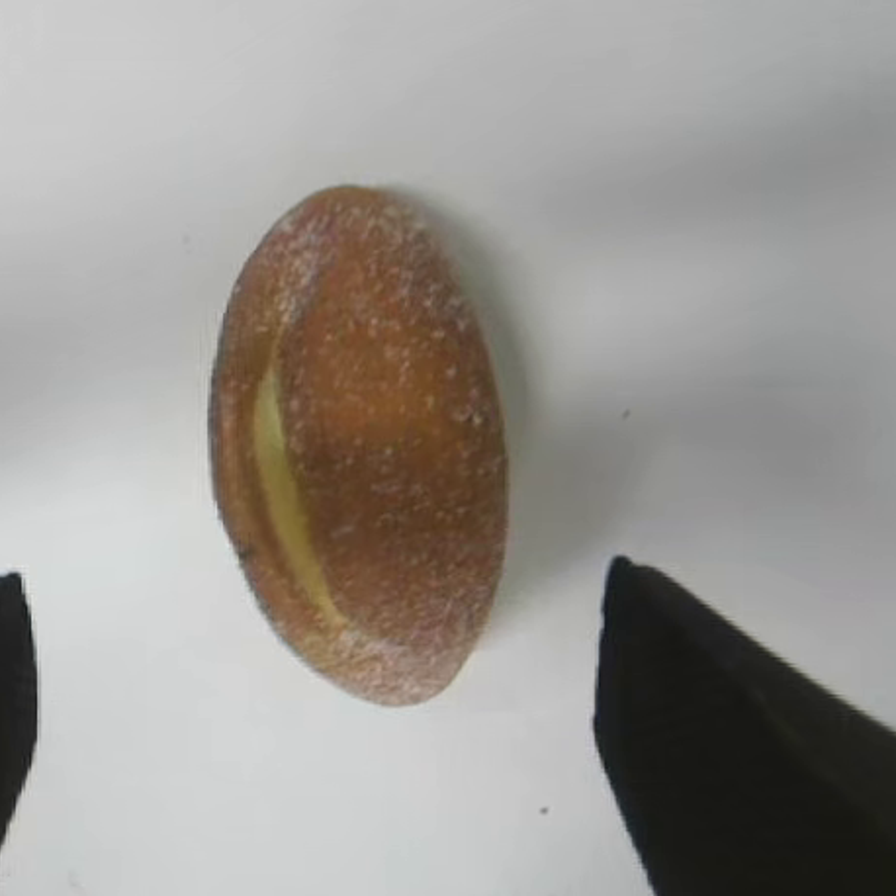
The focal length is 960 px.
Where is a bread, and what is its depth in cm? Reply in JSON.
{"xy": [355, 411], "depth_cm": 19.1}
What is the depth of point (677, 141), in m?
0.245
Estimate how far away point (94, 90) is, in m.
0.252
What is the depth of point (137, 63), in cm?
25.1
